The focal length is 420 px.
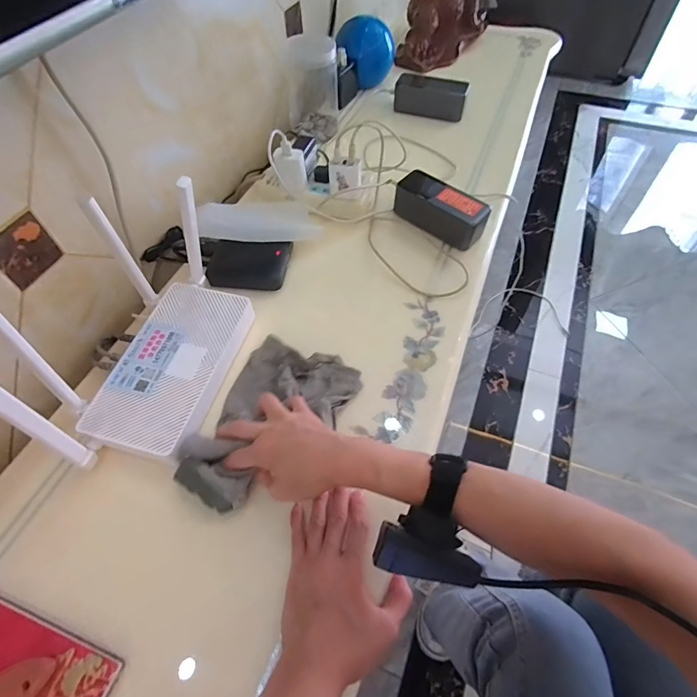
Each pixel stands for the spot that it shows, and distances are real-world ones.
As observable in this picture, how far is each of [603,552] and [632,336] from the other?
1059mm

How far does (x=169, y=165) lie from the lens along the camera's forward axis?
586 mm

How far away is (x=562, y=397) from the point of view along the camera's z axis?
3.387ft

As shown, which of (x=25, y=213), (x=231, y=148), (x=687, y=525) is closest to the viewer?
(x=25, y=213)

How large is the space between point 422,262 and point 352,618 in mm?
438

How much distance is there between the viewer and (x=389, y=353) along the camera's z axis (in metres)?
0.497

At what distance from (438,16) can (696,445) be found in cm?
111.3

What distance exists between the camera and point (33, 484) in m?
0.426

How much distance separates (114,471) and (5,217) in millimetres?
281

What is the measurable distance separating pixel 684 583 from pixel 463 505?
124 millimetres

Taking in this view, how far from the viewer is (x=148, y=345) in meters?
0.463

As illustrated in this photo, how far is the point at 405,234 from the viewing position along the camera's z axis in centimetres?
60.8

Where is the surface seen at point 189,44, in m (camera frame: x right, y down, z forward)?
(-0.204, -0.392, 0.537)

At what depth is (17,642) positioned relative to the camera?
33.0 cm

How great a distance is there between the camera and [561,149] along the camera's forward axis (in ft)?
5.492

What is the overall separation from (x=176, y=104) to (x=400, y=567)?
60.4 cm

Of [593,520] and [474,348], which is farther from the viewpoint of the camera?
[474,348]

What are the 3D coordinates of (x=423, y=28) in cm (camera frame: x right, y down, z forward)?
(15.8, -67.5, 88.0)

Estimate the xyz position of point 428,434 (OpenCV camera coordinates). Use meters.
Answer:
(0.084, 0.091, 0.438)

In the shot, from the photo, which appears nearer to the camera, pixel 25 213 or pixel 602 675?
pixel 602 675

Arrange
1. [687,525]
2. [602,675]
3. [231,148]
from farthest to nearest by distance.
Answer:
[687,525] > [231,148] > [602,675]

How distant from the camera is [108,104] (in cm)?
45.4

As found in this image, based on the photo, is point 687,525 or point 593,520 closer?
point 593,520
